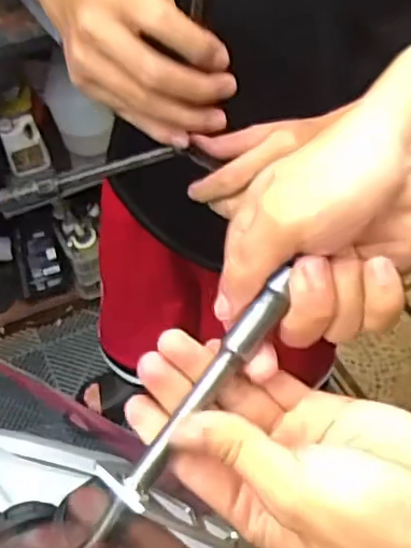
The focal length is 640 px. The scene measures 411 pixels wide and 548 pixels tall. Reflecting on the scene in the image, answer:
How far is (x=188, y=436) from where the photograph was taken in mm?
281

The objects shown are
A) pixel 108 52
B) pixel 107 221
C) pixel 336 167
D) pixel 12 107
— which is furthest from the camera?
pixel 12 107

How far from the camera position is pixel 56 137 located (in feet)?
4.97

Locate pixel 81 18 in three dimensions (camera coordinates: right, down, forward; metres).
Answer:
(-0.076, -0.157, 0.391)

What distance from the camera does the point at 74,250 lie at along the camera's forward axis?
158.4cm

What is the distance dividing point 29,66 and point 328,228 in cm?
137.3

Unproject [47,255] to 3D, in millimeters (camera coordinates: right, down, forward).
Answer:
(-408, -48, 1644)

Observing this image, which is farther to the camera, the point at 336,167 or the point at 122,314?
the point at 122,314

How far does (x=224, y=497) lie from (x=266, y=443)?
40mm

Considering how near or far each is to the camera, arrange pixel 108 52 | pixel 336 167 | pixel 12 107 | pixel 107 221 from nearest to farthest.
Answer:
pixel 336 167 → pixel 108 52 → pixel 107 221 → pixel 12 107

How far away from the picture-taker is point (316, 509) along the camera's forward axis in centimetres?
25.3

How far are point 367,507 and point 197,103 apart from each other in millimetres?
250

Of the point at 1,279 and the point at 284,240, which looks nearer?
the point at 284,240

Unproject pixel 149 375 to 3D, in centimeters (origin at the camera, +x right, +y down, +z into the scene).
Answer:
(-2.6, 4.6, 29.3)

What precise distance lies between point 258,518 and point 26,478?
19.3cm

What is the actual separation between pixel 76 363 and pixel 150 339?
28.31 inches

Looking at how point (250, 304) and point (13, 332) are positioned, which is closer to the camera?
point (250, 304)

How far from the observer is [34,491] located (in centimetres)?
40.6

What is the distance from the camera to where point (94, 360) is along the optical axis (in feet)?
5.50

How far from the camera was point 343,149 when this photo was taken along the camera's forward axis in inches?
11.05

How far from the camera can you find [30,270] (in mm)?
1649

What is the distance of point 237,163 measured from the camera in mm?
434

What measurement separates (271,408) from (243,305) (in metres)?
0.05
